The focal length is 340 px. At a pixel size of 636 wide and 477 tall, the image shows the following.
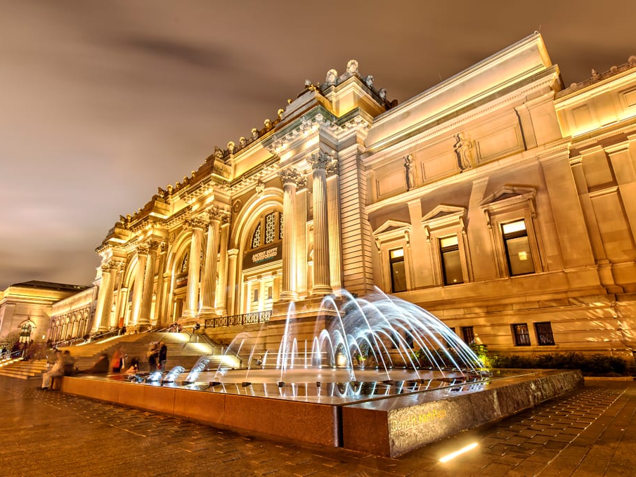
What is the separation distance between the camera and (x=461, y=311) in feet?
53.2

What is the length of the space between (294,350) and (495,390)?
13236 mm

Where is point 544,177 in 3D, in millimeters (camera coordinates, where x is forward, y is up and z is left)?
(15312, 2780, -10329)

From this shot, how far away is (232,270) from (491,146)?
22.1 meters

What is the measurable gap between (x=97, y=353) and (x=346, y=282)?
16.0 meters

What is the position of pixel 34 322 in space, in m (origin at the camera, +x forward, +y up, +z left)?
(75.36, -18.23, 61.31)

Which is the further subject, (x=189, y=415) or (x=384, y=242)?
(x=384, y=242)

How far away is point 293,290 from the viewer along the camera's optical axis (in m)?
21.0

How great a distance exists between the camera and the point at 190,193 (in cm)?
3293

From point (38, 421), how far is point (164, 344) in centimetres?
1006

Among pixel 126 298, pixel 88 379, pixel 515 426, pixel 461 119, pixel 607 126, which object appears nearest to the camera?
pixel 515 426

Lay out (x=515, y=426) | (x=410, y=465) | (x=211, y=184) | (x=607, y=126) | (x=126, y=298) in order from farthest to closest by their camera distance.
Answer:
1. (x=126, y=298)
2. (x=211, y=184)
3. (x=607, y=126)
4. (x=515, y=426)
5. (x=410, y=465)

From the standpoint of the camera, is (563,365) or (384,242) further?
(384,242)

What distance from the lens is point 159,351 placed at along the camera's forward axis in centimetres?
1559

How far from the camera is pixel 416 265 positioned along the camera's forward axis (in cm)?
1873

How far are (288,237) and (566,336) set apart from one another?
50.5ft

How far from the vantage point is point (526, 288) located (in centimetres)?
1483

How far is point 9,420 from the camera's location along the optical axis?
6.97 metres

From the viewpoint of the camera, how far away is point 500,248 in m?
16.0

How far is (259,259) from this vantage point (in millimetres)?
28248

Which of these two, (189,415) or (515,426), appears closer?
(515,426)

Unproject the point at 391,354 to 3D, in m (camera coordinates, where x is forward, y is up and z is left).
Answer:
(16.81, -5.73, -3.61)

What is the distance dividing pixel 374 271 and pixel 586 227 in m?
10.3
